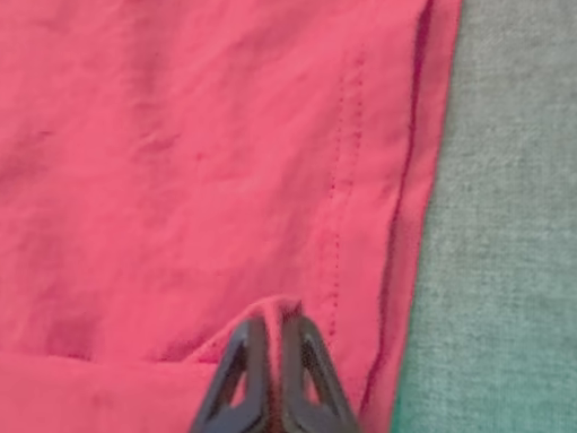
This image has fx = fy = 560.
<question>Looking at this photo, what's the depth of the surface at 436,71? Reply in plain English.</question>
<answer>Seen from the camera, the surface at 436,71 lies at a depth of 139 millimetres.</answer>
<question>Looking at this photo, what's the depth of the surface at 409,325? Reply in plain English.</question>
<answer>Seen from the camera, the surface at 409,325 lies at a depth of 125 millimetres.</answer>
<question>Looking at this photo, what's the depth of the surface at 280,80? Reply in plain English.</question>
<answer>Seen from the camera, the surface at 280,80 lies at a depth of 149 millimetres.</answer>
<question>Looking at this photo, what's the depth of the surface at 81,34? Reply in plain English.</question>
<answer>Seen from the camera, the surface at 81,34 lies at a depth of 169 millimetres.</answer>
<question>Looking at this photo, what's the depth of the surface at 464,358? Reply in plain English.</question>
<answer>Seen from the camera, the surface at 464,358 lies at a depth of 120 millimetres.</answer>
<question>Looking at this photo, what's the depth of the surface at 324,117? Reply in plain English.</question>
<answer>Seen from the camera, the surface at 324,117 lies at a depth of 139 millimetres.</answer>
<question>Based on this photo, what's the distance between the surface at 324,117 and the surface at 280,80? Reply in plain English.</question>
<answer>The distance from the surface at 324,117 to the surface at 280,80 is 18 millimetres.</answer>
